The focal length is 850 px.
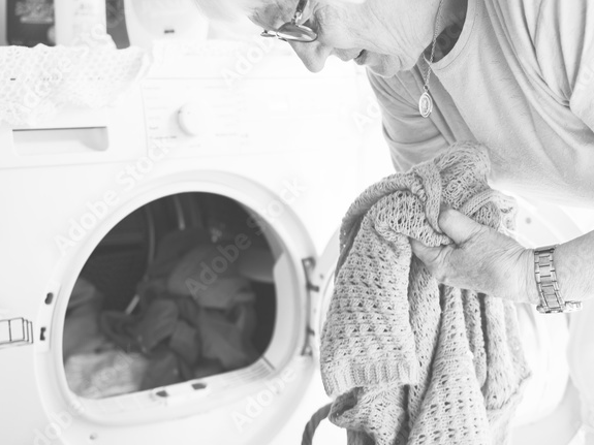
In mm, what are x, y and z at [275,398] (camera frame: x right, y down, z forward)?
(-38, 307, 1483)

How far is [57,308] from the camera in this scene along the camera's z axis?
1.29 meters

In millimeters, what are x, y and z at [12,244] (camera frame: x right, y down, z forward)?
(-403, 31, 1226)

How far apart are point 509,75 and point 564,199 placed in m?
0.22

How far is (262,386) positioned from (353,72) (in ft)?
1.89

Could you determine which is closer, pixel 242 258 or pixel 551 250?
pixel 551 250

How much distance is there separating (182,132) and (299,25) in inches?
20.8

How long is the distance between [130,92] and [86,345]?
55 centimetres

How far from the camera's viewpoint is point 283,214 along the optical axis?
1473 millimetres

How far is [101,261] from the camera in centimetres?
174

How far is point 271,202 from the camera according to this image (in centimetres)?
146

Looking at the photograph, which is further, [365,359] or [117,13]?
[117,13]

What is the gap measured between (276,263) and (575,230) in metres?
0.57

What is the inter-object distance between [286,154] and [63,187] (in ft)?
1.24

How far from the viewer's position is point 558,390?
173cm

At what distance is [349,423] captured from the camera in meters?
0.99

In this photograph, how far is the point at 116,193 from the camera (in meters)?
1.30

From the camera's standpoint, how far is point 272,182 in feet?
4.69

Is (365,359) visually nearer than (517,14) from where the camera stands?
No

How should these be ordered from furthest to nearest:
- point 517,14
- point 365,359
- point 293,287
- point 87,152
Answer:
point 293,287, point 87,152, point 365,359, point 517,14

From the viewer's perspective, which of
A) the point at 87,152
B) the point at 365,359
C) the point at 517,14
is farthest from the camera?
the point at 87,152

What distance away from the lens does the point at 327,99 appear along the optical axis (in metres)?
1.48

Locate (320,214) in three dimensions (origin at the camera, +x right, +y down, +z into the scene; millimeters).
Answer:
(42, -14, 1485)
